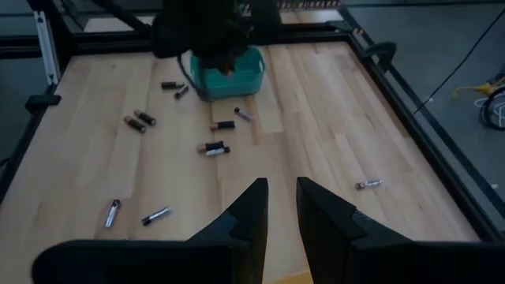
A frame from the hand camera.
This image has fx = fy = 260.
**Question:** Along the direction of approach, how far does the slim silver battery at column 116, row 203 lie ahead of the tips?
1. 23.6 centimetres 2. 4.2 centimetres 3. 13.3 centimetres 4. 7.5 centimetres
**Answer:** 1. 23.6 centimetres

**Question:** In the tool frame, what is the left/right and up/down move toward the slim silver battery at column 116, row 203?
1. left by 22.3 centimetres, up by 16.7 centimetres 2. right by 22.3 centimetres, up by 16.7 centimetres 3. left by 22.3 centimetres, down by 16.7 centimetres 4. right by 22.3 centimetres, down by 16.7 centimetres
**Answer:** 3. left by 22.3 centimetres, down by 16.7 centimetres

